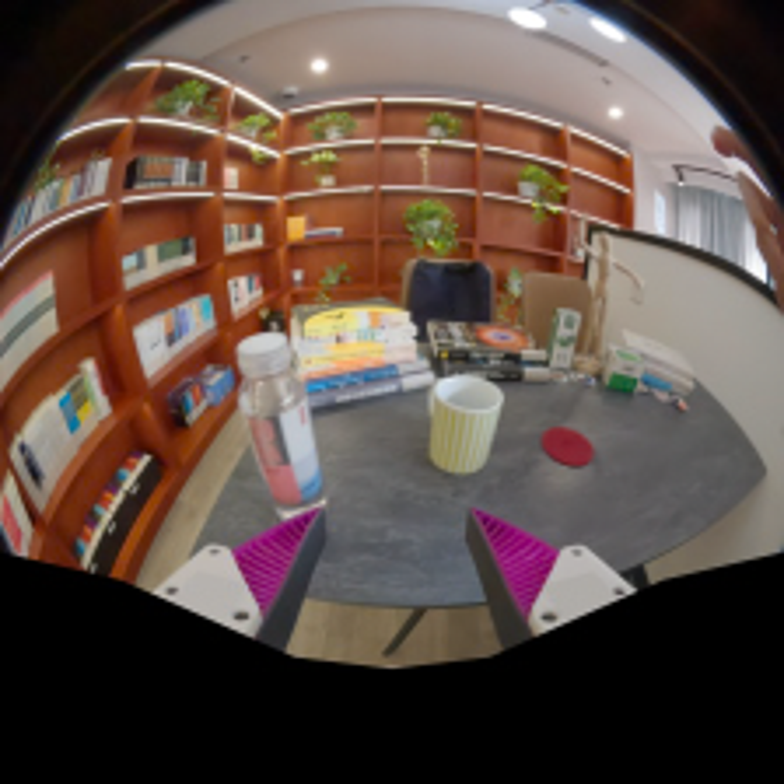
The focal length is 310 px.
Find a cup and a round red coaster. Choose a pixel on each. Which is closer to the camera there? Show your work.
Cup: pixel (463, 411), depth ~ 31.3 cm
Round red coaster: pixel (568, 446), depth ~ 38.8 cm
Compare the depths: 31.3 < 38.8
Closer: cup
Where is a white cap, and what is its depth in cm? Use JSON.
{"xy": [267, 351], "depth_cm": 20.9}
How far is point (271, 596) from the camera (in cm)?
7.1
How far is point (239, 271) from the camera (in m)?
2.079
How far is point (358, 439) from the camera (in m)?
0.414
